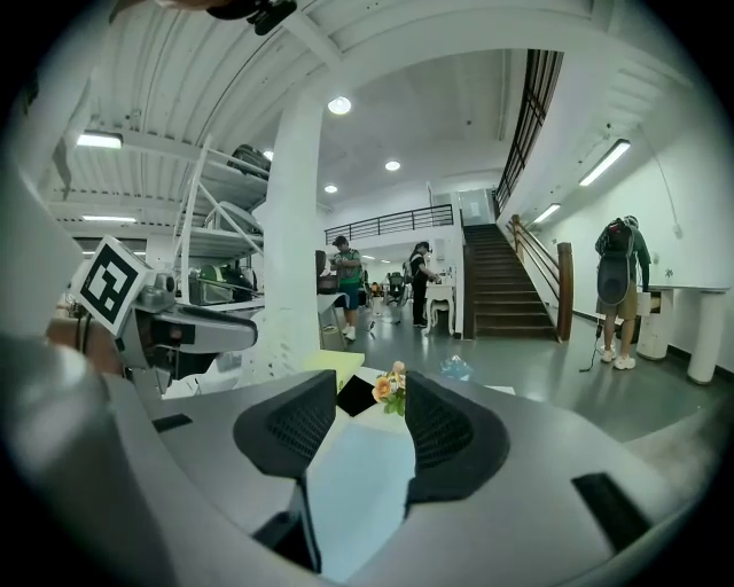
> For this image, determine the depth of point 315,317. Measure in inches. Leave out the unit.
42.5
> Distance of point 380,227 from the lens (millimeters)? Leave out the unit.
6932
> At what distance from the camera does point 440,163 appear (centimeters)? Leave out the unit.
535.7
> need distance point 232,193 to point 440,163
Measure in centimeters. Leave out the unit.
684.6
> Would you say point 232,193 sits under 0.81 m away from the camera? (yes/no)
No.
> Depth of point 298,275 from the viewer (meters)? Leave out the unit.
0.979
